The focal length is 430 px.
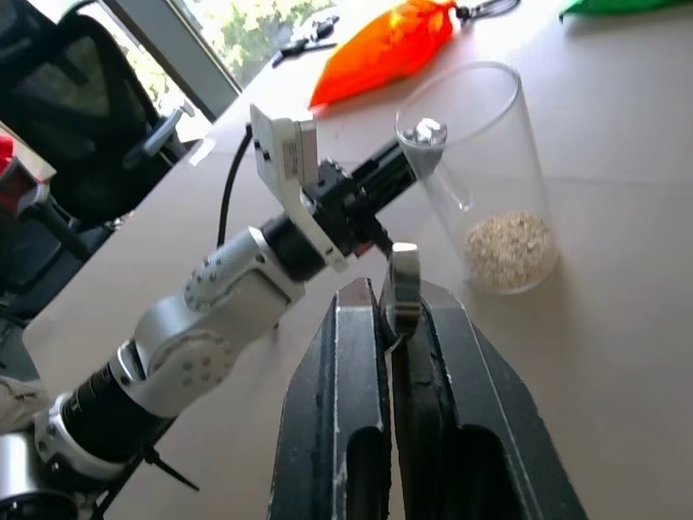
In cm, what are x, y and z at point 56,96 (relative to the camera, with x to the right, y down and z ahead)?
(-78.1, -46.1, 115.5)

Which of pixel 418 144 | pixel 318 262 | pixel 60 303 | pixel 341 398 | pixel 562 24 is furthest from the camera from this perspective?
pixel 60 303

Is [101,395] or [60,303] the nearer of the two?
[101,395]

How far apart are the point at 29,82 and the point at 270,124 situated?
1.278 metres

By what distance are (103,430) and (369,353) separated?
9.49 inches

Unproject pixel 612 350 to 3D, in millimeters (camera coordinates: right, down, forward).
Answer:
(144, 46, 225)

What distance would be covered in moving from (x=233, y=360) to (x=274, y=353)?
0.283 feet

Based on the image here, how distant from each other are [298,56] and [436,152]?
64.9 centimetres

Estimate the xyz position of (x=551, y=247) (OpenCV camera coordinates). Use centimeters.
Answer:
(12.9, -1.0, 25.9)

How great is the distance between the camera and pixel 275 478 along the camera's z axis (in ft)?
0.180

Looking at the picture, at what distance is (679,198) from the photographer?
0.825 ft

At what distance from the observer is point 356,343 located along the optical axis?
0.069m

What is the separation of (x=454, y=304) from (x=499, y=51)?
454 millimetres

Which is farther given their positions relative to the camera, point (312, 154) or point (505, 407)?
point (312, 154)

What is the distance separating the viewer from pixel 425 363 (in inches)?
2.66

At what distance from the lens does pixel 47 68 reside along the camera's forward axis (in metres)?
1.115

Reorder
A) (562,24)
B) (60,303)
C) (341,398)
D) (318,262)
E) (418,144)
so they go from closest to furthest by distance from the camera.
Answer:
1. (341,398)
2. (418,144)
3. (318,262)
4. (562,24)
5. (60,303)

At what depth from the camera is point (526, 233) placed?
239 millimetres

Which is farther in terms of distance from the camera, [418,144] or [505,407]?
[418,144]

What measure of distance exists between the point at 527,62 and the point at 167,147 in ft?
2.937

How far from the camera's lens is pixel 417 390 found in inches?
2.51

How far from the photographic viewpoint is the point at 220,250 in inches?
10.09

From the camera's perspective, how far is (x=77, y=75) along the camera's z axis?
114.2 centimetres
